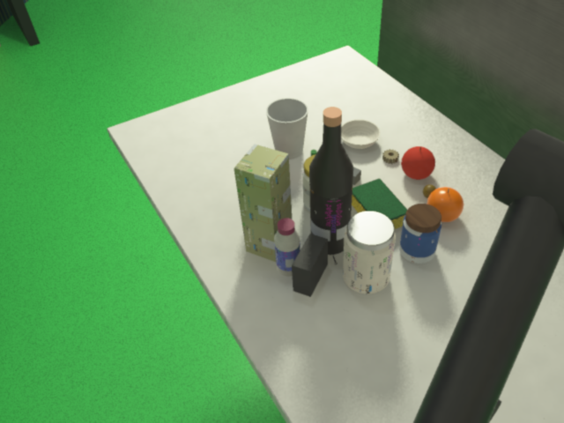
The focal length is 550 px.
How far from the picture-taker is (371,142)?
1233mm

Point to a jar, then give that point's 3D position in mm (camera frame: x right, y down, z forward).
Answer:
[368,252], at (142, 67, 900)

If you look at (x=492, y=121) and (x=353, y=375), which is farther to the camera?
(x=492, y=121)

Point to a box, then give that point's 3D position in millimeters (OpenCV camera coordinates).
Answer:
[263, 197], at (-31, -23, 933)

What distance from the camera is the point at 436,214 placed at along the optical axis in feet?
3.195

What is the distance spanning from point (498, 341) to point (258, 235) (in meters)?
0.672

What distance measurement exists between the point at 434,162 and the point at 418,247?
0.805 ft

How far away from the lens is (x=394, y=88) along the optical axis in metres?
1.433

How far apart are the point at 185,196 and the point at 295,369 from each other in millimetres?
467

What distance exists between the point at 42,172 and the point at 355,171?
1.963 metres

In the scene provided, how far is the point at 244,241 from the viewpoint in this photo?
3.431ft

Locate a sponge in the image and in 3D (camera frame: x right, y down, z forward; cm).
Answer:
(379, 201), at (19.3, -2.0, 109.2)

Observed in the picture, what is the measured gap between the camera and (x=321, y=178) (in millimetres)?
921

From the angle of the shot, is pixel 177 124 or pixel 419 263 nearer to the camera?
pixel 419 263

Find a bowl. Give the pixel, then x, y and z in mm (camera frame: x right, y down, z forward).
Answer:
(359, 133), at (184, -184, 1298)

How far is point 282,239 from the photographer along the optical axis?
37.74 inches

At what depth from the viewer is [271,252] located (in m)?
1.029

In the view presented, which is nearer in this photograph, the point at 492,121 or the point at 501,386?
the point at 501,386

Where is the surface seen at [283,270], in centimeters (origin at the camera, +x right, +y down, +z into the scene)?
(0.3, 10.7, 101.1)

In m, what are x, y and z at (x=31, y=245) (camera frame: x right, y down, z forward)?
(-1.030, 0.140, 2.339)

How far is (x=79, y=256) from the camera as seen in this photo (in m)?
2.281
